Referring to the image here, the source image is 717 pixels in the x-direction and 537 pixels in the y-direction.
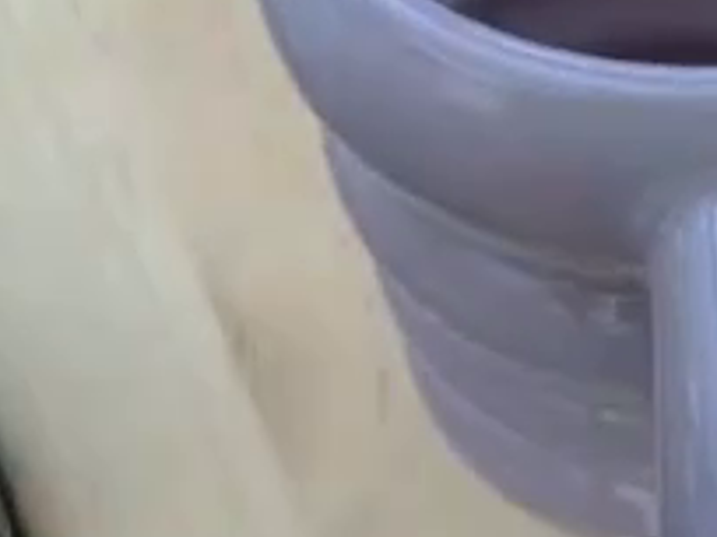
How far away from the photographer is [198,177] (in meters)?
0.265

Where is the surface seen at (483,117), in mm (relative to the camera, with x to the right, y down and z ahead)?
(11, -12, 96)

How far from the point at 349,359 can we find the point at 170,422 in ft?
0.131

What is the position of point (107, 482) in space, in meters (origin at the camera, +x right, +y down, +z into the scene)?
(-0.050, 0.044, 0.249)

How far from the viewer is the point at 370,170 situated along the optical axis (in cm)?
11.3

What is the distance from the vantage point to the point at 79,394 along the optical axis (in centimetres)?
25.8

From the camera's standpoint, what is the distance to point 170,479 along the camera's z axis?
0.243 meters

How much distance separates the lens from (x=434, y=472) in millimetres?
222

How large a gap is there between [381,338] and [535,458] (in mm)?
99

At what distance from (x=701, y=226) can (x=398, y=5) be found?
0.103 ft

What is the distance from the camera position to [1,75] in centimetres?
29.5

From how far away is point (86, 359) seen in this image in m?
0.260

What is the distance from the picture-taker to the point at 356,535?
8.83 inches

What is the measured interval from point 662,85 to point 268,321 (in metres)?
0.164

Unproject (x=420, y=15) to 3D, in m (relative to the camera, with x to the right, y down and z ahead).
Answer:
(0.006, -0.021, 0.099)

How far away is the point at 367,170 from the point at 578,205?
0.025m

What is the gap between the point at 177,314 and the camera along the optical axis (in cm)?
25.6
